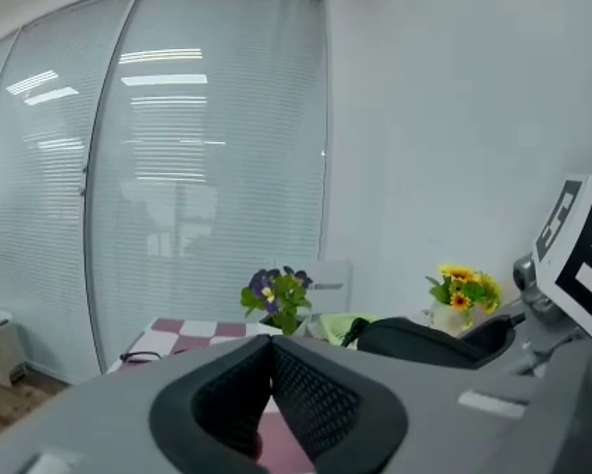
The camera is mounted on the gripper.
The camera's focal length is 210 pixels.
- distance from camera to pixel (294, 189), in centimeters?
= 91.2
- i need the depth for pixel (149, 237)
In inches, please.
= 31.0
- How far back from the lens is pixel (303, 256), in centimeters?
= 94.4
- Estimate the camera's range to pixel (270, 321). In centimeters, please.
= 32.9
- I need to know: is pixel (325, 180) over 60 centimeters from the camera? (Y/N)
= Y
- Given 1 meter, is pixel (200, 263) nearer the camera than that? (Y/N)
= Y
